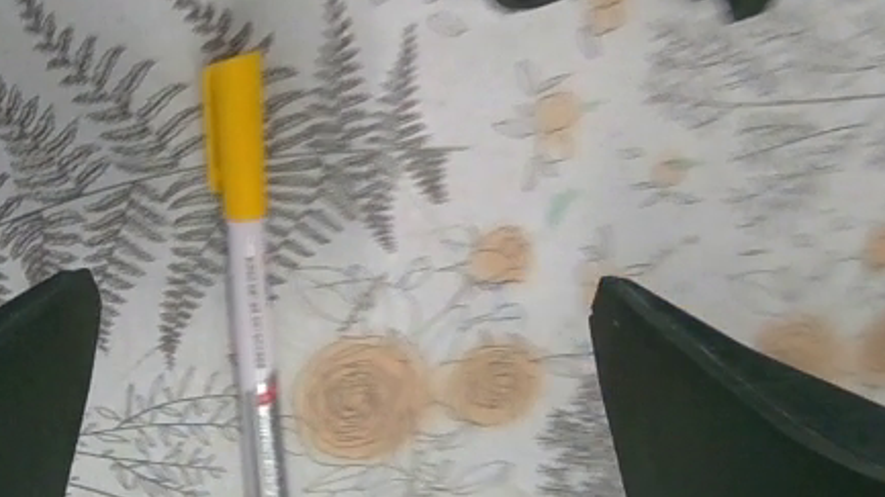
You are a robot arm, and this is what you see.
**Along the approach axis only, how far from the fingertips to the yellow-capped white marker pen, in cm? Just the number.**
4.1

